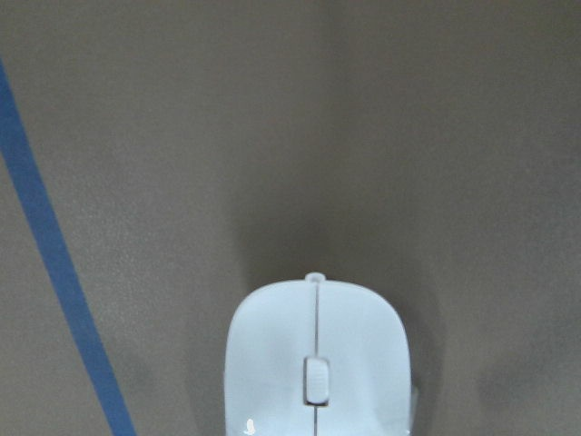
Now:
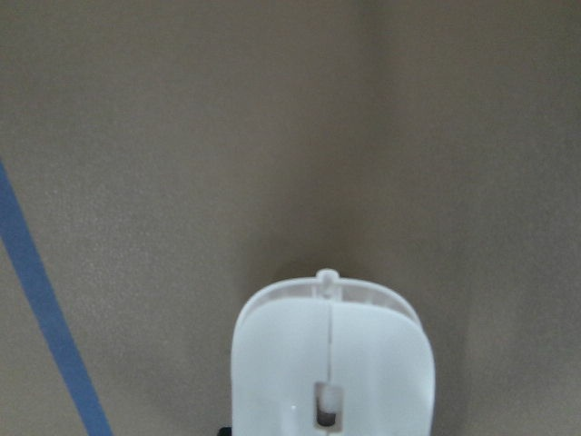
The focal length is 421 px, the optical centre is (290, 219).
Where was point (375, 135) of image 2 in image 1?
[383, 155]
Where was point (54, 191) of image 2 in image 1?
[90, 206]
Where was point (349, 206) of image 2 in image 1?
[359, 219]
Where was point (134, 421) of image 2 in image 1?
[157, 422]
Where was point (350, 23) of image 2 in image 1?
[361, 56]
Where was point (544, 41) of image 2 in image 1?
[534, 71]
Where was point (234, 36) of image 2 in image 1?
[257, 68]
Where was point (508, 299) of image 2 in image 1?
[507, 304]
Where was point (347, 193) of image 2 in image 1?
[358, 207]
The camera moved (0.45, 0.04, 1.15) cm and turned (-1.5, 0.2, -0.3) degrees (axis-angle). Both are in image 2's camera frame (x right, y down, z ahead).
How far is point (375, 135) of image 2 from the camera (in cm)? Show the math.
Match in image 1: (383, 155)
Lens distortion: small
Corrected for the turn = (383, 155) rotated by (1.5, -0.2, 0.3) degrees = (382, 144)
Shift in y = 144 - 135 = 9 px, too small to triangulate
Depth by eye ~ 11.1 cm
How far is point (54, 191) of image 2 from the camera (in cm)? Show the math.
Match in image 1: (90, 206)
Lens distortion: small
Corrected for the turn = (90, 206) rotated by (1.5, -0.2, 0.3) degrees = (88, 194)
Shift in x = 88 - 54 = 34 px
Pixels from centre = 88 - 290 = -202 px
Depth = (focal length * move right - pixels from centre * move ahead) / shift = (421 * 0.45 - (-202) * 1.15) / 34 = (189.45 - (-232.3)) / 34 = 421.75 / 34 = 12.4 cm
